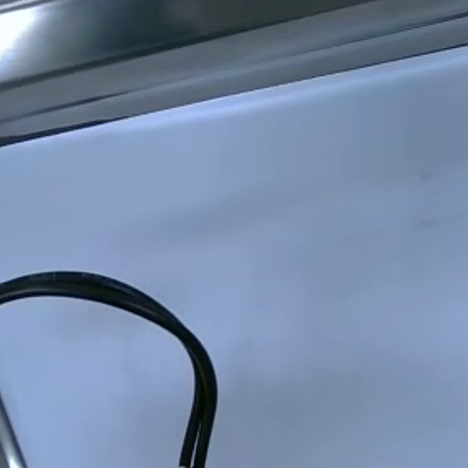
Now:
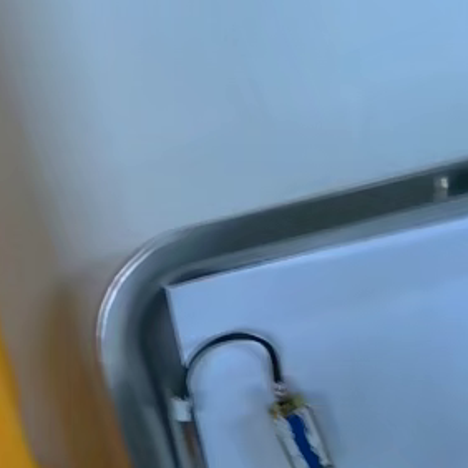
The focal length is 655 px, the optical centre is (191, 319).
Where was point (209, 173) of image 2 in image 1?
out of view
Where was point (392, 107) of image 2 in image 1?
out of view
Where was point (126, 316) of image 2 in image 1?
out of view
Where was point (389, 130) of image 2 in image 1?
out of view
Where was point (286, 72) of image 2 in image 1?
out of view
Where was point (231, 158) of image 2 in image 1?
out of view
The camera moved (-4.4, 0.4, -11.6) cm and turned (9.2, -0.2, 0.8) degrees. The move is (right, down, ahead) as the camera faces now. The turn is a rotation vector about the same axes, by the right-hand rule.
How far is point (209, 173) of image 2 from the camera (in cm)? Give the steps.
Same point in image 1: out of view, so can't triangulate
Depth by eye ≈ 24.4 cm
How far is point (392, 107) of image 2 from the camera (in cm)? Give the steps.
Same point in image 1: out of view, so can't triangulate
Depth by eye ≈ 24.5 cm
